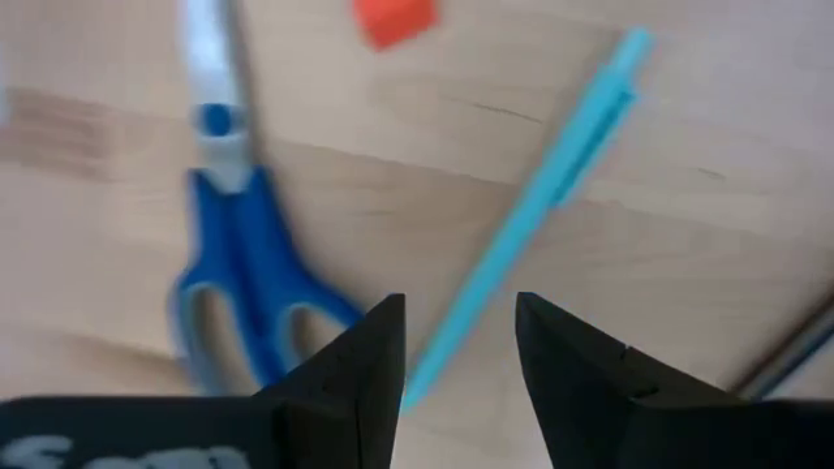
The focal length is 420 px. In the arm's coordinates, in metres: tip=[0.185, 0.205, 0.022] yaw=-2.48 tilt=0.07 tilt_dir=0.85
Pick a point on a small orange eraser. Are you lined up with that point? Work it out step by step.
Small orange eraser: pixel (392, 21)
Going straight down, the gripper lands at: (457, 255)
Error right in the image ~ -0.020 m
Error up in the image ~ 0.070 m
Image right, in the arm's axes = (cos(yaw), sin(yaw)) = (cos(-2.48), sin(-2.48)) = (-0.789, -0.614)
Image up, in the arm's axes = (-sin(yaw), cos(yaw)) = (0.614, -0.789)
Move = error right * image right + error up * image up = -0.020 * (-0.789, -0.614) + 0.070 * (0.614, -0.789) = (0.059, -0.043) m
Target = tip + move = (0.185, 0.205) + (0.059, -0.043) = (0.244, 0.162) m
Distance to move = sqrt(0.059**2 + (-0.043)**2) = 0.073 m
Lined up (within 0.02 m)? 0.073 >= 0.02, so no
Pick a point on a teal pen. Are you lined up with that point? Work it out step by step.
Teal pen: pixel (571, 156)
Going straight down, the gripper lands at: (457, 255)
Error right in the image ~ 0.033 m
Error up in the image ~ 0.034 m
Image right, in the arm's axes = (cos(yaw), sin(yaw)) = (cos(-2.48), sin(-2.48)) = (-0.789, -0.614)
Image up, in the arm's axes = (-sin(yaw), cos(yaw)) = (0.614, -0.789)
Move = error right * image right + error up * image up = 0.033 * (-0.789, -0.614) + 0.034 * (0.614, -0.789) = (-0.005, -0.047) m
Target = tip + move = (0.185, 0.205) + (-0.005, -0.047) = (0.180, 0.158) m
Distance to move = sqrt((-0.005)**2 + (-0.047)**2) = 0.047 m
Lined up (within 0.02 m)? 0.047 >= 0.02, so no
